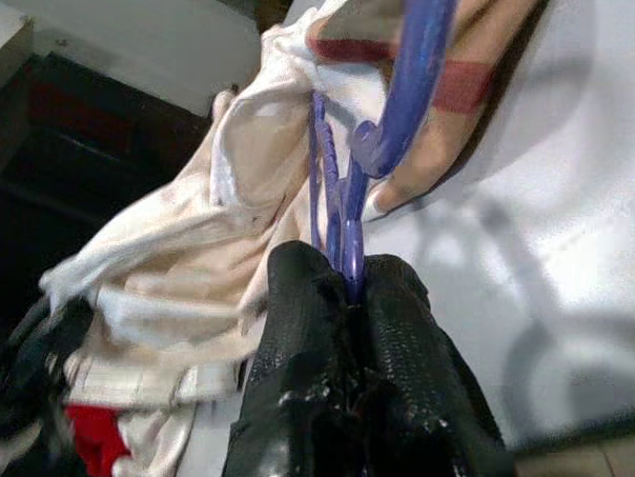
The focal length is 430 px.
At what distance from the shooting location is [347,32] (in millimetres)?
170

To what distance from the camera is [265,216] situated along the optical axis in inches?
10.76

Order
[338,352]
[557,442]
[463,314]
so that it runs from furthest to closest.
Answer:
[463,314], [557,442], [338,352]

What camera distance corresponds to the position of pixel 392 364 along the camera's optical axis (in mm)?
63

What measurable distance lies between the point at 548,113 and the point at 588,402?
0.085m

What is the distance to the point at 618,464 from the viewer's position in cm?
9.1

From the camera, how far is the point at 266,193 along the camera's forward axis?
0.852 ft

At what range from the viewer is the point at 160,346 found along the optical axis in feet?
0.936

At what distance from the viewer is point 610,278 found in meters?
0.101

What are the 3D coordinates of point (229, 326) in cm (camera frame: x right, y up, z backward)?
(-6.2, -6.2, -29.5)

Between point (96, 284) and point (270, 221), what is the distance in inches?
4.46

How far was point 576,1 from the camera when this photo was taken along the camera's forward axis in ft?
0.439

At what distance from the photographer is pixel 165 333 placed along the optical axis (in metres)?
0.273

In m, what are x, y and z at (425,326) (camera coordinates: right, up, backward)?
(0.018, -0.015, -0.069)

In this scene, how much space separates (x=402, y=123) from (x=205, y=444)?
1.176 ft

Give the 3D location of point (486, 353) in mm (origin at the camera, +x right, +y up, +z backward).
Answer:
(50, -34, -127)

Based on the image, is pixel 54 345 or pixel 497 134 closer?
pixel 497 134

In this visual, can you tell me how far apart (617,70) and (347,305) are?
0.338 feet

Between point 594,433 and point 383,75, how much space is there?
0.142 meters

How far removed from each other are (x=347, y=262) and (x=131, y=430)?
45.7cm

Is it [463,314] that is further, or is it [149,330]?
[149,330]

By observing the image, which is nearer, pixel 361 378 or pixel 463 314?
pixel 361 378

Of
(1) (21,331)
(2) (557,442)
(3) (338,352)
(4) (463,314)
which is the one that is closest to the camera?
(3) (338,352)
